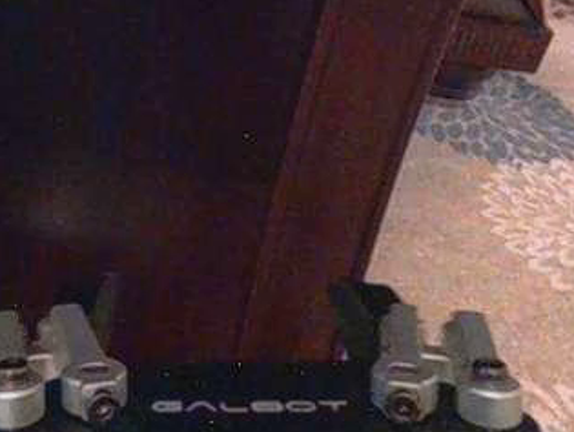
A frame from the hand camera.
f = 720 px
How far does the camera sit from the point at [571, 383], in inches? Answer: About 33.5 inches.
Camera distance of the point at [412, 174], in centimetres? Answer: The camera is 108.2 centimetres from the point at [412, 174].
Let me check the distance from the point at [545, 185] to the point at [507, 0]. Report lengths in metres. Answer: Looks like 0.289 metres.
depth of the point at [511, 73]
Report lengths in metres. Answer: Roughly 1.399 metres from the viewpoint.
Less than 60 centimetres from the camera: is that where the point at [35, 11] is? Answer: yes
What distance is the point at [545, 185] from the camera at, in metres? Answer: 1.138 metres, roughly.
